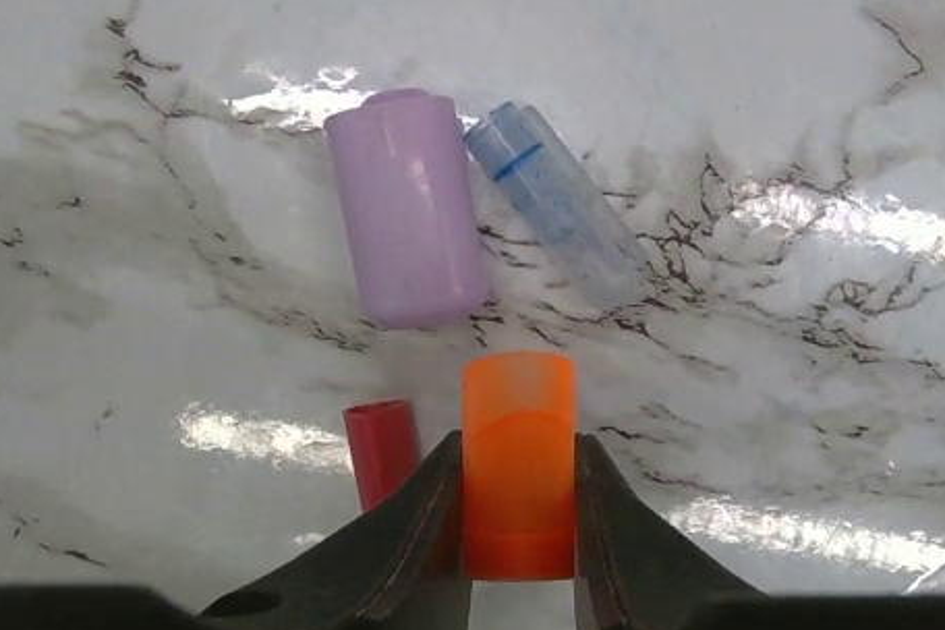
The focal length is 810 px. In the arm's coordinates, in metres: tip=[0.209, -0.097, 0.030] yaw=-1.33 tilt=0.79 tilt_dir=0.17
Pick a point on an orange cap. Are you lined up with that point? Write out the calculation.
Orange cap: at (519, 394)
Where the gripper would land, going straight down: (524, 456)
Gap right in the picture: about -0.001 m
Gap up in the picture: about 0.014 m
Picture right, in the arm's axes = (cos(yaw), sin(yaw)) = (cos(-1.33), sin(-1.33)) = (0.238, -0.971)
Picture up, in the arm's axes = (-sin(yaw), cos(yaw)) = (0.971, 0.238)
Move = gap right * picture right + gap up * picture up = -0.001 * (0.238, -0.971) + 0.014 * (0.971, 0.238) = (0.013, 0.004) m
Target = tip + move = (0.209, -0.097) + (0.013, 0.004) = (0.222, -0.093) m
Distance to move = sqrt(0.013^2 + 0.004^2) = 0.014 m
Lined up (within 0.02 m)? 0.014 < 0.02, so yes
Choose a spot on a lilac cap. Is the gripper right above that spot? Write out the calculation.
Lilac cap: at (398, 152)
Where the gripper would land, going straight down: (524, 456)
Gap right in the picture: about -0.022 m
Gap up in the picture: about 0.055 m
Picture right, in the arm's axes = (cos(yaw), sin(yaw)) = (cos(-1.33), sin(-1.33)) = (0.238, -0.971)
Picture up, in the arm's axes = (-sin(yaw), cos(yaw)) = (0.971, 0.238)
Move = gap right * picture right + gap up * picture up = -0.022 * (0.238, -0.971) + 0.055 * (0.971, 0.238) = (0.048, 0.034) m
Target = tip + move = (0.209, -0.097) + (0.048, 0.034) = (0.257, -0.063) m
Distance to move = sqrt(0.048^2 + 0.034^2) = 0.059 m
Lined up (within 0.02 m)? 0.059 >= 0.02, so no
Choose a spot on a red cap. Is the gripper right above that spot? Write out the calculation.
Red cap: at (380, 427)
Where the gripper would land, going straight down: (524, 456)
Gap right in the picture: about -0.028 m
Gap up in the picture: about 0.003 m
Picture right, in the arm's axes = (cos(yaw), sin(yaw)) = (cos(-1.33), sin(-1.33)) = (0.238, -0.971)
Picture up, in the arm's axes = (-sin(yaw), cos(yaw)) = (0.971, 0.238)
Move = gap right * picture right + gap up * picture up = -0.028 * (0.238, -0.971) + 0.003 * (0.971, 0.238) = (-0.004, 0.028) m
Target = tip + move = (0.209, -0.097) + (-0.004, 0.028) = (0.205, -0.069) m
Distance to move = sqrt((-0.004)^2 + 0.028^2) = 0.028 m
Lined up (within 0.02 m)? 0.028 >= 0.02, so no
